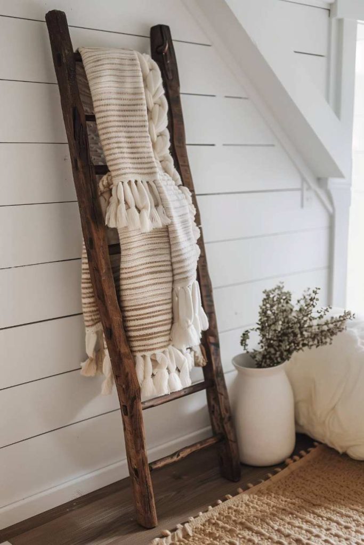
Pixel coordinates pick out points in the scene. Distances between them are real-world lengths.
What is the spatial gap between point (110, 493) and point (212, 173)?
1.09 m

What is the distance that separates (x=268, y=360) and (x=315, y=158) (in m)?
0.85

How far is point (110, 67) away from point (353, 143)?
53.2 inches

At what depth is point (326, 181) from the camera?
7.13 ft

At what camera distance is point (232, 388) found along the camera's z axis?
197cm

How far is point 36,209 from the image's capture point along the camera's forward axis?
1472 millimetres

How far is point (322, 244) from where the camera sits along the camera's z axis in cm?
225

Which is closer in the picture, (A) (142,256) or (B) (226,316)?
(A) (142,256)

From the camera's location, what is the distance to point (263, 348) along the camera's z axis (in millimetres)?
1764

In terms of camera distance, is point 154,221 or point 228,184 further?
point 228,184

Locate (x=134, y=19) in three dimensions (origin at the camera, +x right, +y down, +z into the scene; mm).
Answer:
(-144, -758, 1597)

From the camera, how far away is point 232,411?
178cm

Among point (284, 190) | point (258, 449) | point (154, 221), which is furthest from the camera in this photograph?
point (284, 190)

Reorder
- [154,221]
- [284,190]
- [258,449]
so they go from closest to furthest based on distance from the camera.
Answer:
[154,221] < [258,449] < [284,190]

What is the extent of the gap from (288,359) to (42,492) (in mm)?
851

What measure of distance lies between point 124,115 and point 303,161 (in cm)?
95

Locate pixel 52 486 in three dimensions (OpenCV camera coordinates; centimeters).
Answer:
(-38, 63, 157)

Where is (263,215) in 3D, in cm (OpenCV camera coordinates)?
(31, -22, 201)

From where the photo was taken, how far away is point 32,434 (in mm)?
1519

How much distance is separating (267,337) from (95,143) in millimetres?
805

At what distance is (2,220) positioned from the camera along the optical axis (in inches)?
55.7

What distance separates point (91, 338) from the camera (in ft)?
4.95

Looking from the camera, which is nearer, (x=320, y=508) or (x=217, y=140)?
(x=320, y=508)
